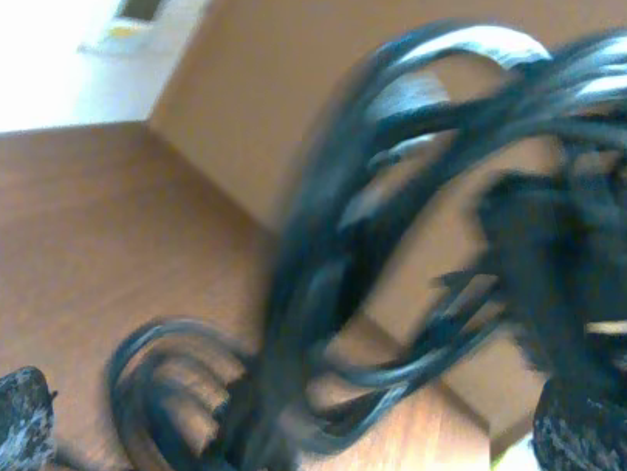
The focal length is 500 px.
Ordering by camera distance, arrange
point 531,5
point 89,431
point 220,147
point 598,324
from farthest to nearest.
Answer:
point 220,147 > point 531,5 > point 89,431 > point 598,324

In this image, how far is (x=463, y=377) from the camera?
2.762 ft

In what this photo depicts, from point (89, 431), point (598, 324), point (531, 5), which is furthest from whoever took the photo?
point (531, 5)

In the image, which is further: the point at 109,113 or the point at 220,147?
the point at 220,147

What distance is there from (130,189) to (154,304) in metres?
0.226

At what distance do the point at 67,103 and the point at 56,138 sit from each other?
55mm

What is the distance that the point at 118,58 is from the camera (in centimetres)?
74.2

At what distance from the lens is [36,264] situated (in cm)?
52.3

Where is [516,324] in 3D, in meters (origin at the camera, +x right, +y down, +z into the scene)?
(0.057, 0.025, 0.142)

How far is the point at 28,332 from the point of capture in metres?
0.459

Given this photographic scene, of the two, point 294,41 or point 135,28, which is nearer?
point 135,28

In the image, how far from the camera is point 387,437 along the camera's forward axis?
0.655 metres

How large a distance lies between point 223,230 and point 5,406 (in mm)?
730

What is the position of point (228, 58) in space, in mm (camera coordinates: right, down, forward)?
(-148, -308, 862)

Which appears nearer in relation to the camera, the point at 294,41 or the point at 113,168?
the point at 113,168

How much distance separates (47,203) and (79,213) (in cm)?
3.9

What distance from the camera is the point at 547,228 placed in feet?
0.427

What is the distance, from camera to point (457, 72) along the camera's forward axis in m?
0.743

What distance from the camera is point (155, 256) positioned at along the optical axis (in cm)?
65.2

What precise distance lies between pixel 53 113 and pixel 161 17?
0.216 metres

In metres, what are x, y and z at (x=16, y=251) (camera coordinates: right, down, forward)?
(-0.313, 0.017, 0.520)

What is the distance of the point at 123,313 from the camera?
0.545m

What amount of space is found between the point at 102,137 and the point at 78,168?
0.393ft
